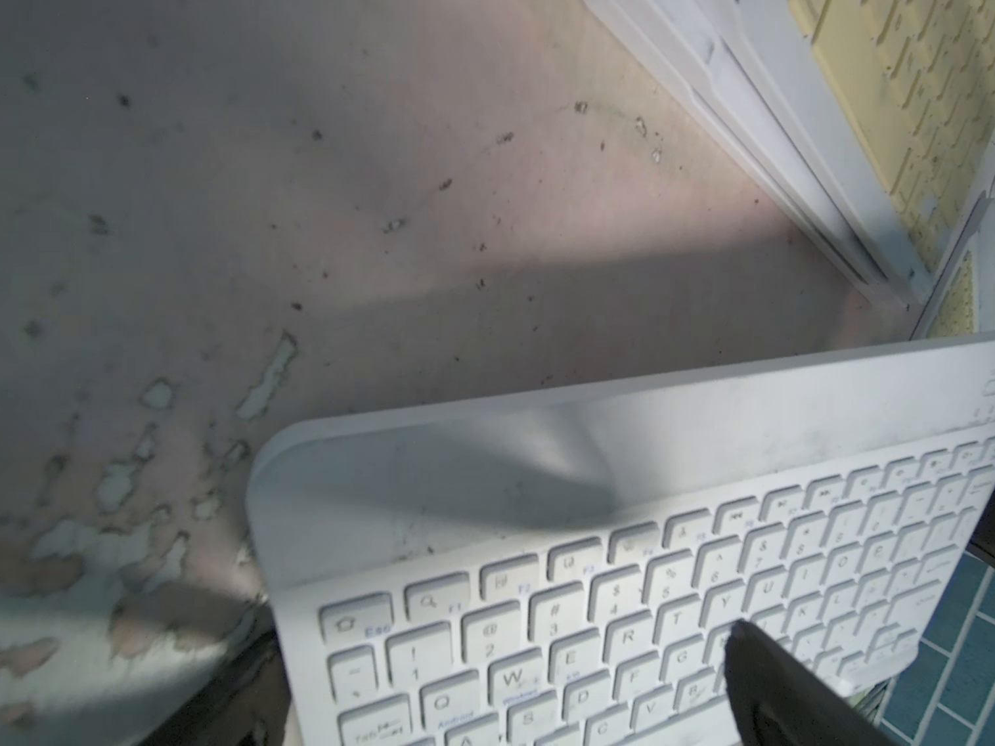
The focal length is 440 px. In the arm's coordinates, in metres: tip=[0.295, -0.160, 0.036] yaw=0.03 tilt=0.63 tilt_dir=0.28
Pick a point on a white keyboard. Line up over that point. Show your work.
White keyboard: pixel (546, 637)
Spot straight below the gripper: (491, 605)
Gap right in the image ≈ 0.015 m
Gap up in the image ≈ -0.015 m
Image right, in the arm's axes = (cos(yaw), sin(yaw)) = (cos(0.03), sin(0.03)) = (1.000, 0.030)
Image up, in the arm's axes = (-sin(yaw), cos(yaw)) = (-0.030, 1.000)
Move = gap right · image right + gap up · image up = 0.015 · (1.000, 0.030) + (-0.015) · (-0.030, 1.000) = (0.015, -0.015) m
Goal = tip + move = (0.295, -0.160) + (0.015, -0.015) = (0.310, -0.175) m
Length of the move = √(0.015² + (-0.015)²) = 0.021 m
Already lined up (within 0.02 m)? 0.021 ≥ 0.02, so no
